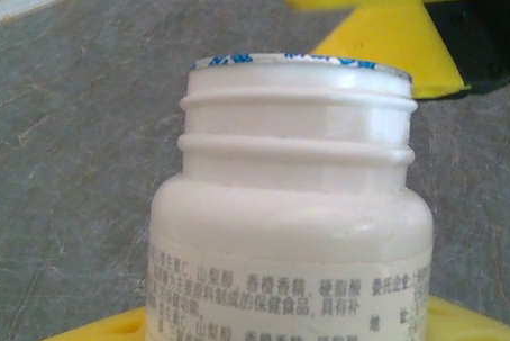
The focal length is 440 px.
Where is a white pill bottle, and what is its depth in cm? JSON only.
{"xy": [288, 277], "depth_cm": 5.5}
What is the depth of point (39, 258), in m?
0.286
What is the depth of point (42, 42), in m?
0.438
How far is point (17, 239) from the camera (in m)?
0.293
